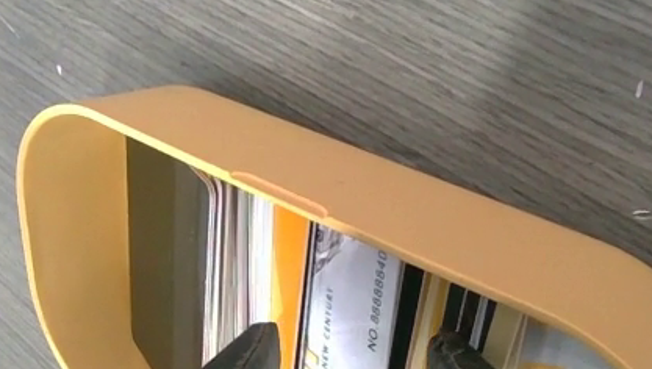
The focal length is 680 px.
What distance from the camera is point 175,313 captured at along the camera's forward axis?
0.641 ft

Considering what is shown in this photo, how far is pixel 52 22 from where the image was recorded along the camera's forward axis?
238 millimetres

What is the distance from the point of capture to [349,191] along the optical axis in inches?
5.40

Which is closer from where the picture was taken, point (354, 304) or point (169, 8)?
point (354, 304)

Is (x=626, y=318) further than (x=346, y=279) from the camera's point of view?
No

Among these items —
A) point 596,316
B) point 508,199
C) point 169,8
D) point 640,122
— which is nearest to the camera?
point 596,316

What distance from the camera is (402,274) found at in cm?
13.8

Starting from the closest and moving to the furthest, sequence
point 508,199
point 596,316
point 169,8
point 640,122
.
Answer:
1. point 596,316
2. point 640,122
3. point 508,199
4. point 169,8

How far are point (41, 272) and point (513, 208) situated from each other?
0.142m

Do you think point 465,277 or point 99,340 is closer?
point 465,277

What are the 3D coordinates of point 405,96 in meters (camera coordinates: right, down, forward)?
(0.019, -0.020, 0.161)

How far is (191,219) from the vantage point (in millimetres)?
175

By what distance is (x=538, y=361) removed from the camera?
0.140 metres

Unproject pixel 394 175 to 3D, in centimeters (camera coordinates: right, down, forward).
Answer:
(1.5, -0.2, 14.8)

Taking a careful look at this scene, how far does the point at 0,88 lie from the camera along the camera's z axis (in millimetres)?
271

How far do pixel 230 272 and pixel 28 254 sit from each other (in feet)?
0.233

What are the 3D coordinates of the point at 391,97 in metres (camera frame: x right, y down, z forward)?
(0.016, -0.020, 0.163)

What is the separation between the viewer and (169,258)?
19.1cm

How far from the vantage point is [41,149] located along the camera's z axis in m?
0.188

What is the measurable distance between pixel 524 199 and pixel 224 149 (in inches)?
2.64

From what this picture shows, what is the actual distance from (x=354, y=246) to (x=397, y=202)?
0.051ft

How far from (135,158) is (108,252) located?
3.6 cm

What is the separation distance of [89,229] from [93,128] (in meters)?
0.036
